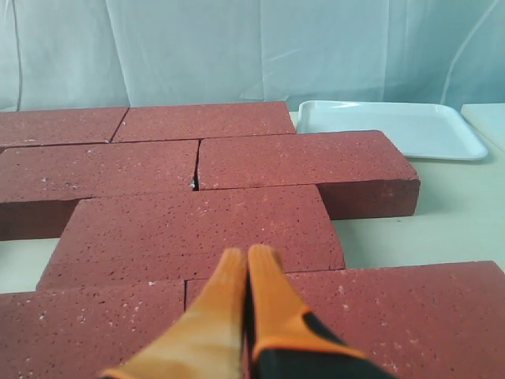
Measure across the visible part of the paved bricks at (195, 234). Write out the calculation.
Real size ≈ 23.4 cm
Edges: (58, 244), (332, 225)
Apparent size = sqrt((332 - 58)^2 + (244 - 225)^2) = 275 px
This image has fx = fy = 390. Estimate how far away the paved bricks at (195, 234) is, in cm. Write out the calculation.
Distance = focal length * real size / apparent size = 390 * 23.4 / 275 = 33.2 cm
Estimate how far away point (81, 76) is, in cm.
70.6
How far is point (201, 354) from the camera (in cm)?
6.5
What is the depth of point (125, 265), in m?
0.308
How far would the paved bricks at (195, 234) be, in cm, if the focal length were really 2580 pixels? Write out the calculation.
Distance = focal length * real size / apparent size = 2580 * 23.4 / 275 = 219.5 cm
